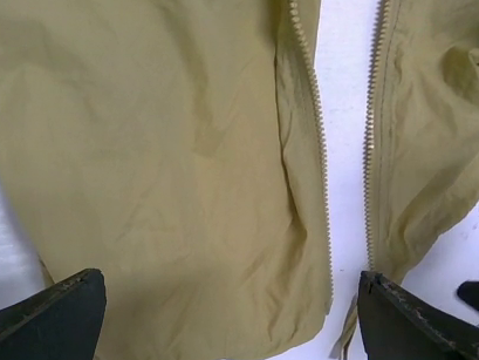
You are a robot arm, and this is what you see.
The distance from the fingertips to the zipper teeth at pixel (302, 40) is 16cm.
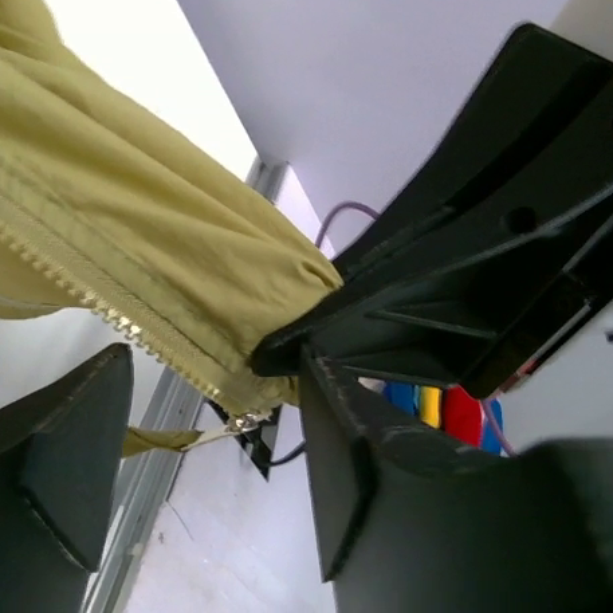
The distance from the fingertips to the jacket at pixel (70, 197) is 6cm.
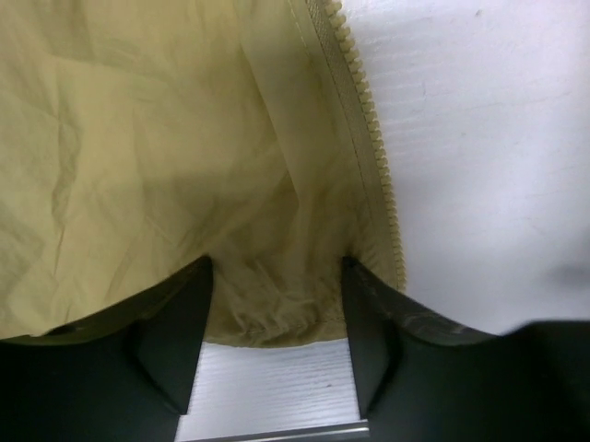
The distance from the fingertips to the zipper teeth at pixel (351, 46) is 9cm.
